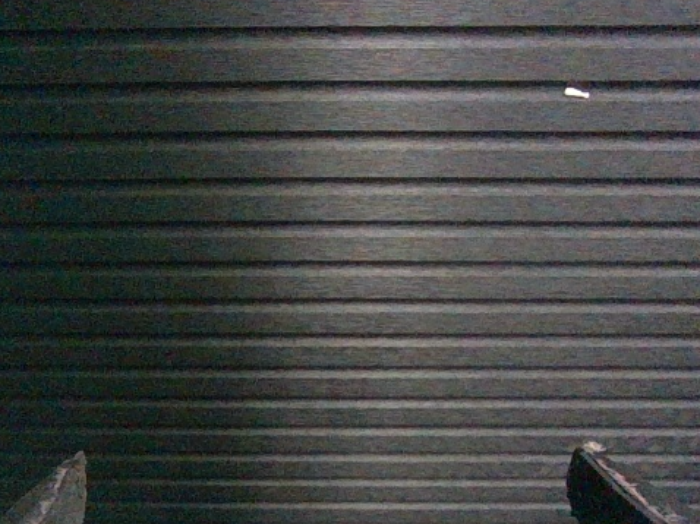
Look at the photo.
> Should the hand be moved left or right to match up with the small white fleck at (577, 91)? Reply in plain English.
To center on the small white fleck at (577, 91), the arm must translate right.
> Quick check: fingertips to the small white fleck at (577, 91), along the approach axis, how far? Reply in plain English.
The forward offset of the small white fleck at (577, 91) from the gripper's fingertips along the gripper's axis is 0.219 meters.
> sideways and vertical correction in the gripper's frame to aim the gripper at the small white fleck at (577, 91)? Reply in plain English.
To center the small white fleck at (577, 91) on the tool axis, the gripper moves 0.131 meters to the right and 0.033 meters up.
